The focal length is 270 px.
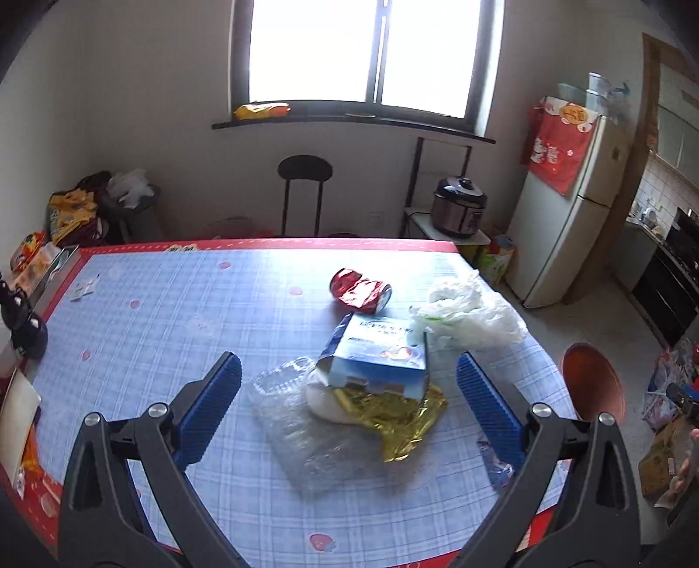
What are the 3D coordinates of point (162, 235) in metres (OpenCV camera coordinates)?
(-0.989, -0.237, 1.160)

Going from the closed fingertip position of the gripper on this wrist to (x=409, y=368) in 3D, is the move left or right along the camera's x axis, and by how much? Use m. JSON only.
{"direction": "right", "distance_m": 0.069}

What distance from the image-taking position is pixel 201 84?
83.8cm

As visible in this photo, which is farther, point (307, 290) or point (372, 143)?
point (372, 143)

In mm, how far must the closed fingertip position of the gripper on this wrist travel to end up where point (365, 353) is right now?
204

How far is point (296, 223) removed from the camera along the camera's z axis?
4.800 ft

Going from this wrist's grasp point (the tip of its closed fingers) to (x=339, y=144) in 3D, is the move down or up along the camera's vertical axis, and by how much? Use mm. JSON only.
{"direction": "up", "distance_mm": 709}

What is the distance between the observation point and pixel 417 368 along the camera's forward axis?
300 mm

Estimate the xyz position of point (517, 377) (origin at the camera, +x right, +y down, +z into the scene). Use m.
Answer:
(0.282, 0.163, 0.369)

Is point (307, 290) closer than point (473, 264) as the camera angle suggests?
Yes

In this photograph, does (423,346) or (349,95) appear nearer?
(423,346)

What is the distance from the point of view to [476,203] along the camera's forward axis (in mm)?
1169

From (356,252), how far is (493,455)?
1.616 ft

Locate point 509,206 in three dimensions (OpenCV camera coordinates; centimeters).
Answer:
(117.5, -54.9, 169.4)

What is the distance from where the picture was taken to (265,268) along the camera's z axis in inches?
21.62

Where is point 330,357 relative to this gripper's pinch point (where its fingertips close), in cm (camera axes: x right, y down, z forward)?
(-2.4, 5.7, 18.3)

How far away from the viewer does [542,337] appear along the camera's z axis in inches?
54.44

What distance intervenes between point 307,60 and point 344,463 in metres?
1.524

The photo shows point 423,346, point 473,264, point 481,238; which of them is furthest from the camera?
point 473,264

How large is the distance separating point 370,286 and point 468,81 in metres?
1.621

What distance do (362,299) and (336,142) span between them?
1.043m

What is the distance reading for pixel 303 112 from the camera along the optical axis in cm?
116.5

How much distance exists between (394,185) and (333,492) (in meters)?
1.466

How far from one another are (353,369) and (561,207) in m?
1.584

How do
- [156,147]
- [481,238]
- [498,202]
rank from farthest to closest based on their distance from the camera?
[498,202] → [481,238] → [156,147]

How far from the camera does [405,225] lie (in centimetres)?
161.0

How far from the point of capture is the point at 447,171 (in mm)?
1452
